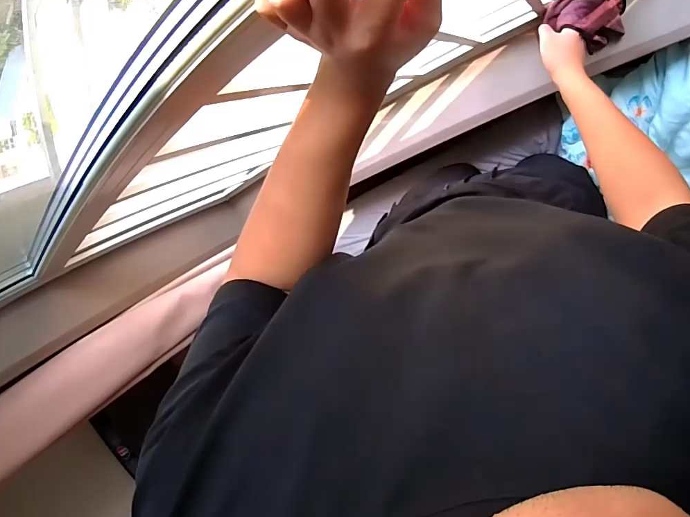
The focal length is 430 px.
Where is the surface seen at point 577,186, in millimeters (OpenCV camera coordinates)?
(337, -100, 552)

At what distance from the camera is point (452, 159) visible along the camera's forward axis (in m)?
1.01

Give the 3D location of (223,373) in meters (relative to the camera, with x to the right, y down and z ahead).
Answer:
(-0.088, 0.082, 0.287)

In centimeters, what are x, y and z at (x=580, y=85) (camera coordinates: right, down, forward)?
(31.3, -23.1, 47.8)

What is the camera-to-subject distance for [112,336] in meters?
0.83

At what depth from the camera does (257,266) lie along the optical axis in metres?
0.40

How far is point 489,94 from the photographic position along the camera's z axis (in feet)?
2.46

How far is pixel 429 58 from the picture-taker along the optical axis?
0.69 meters

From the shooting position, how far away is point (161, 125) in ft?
1.14

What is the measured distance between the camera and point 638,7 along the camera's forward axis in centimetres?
50.1

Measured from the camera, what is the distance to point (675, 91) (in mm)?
579

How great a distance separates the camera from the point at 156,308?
0.90 meters
